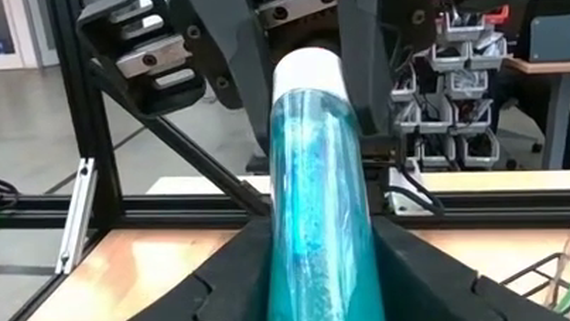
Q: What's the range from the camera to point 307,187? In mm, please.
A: 98 millimetres
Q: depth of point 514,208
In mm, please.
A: 587 millimetres
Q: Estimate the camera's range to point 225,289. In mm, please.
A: 69 millimetres
